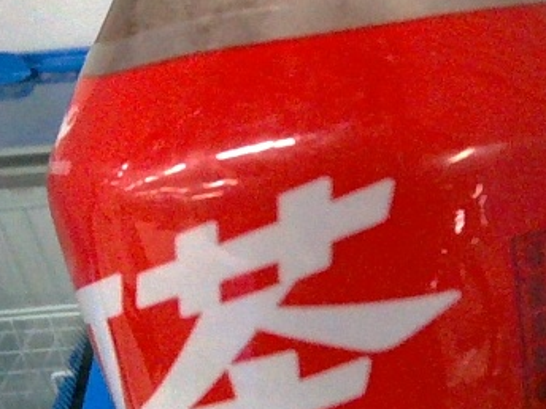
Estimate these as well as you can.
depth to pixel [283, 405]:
2 in
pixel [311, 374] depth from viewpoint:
2 in
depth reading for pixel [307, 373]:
2 in
